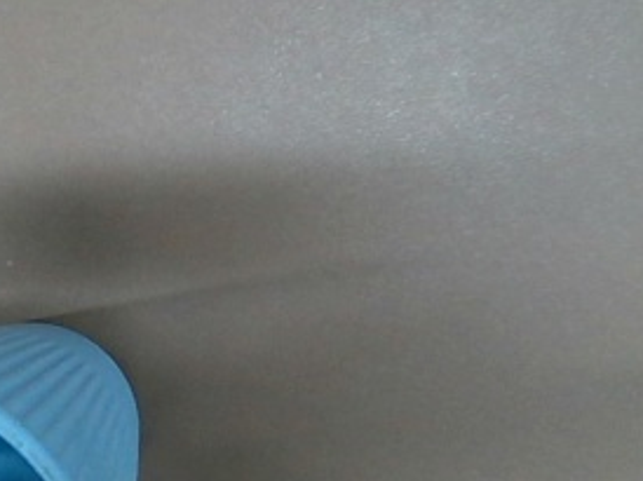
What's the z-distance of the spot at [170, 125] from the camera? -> 8.9 inches.
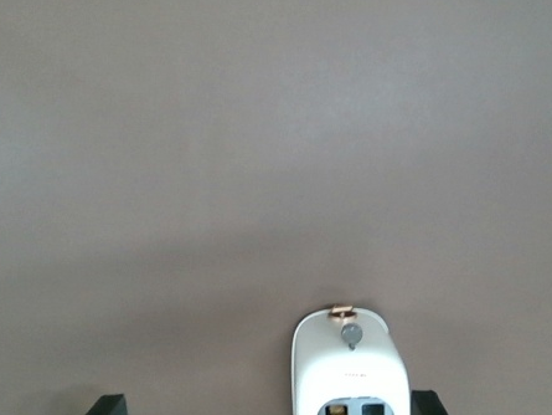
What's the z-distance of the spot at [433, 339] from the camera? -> 26.5 inches.
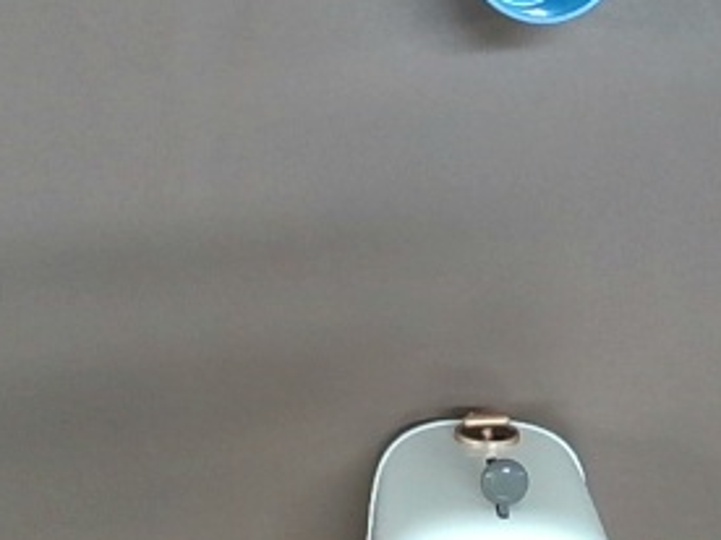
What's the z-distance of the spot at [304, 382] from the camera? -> 26.0 inches.
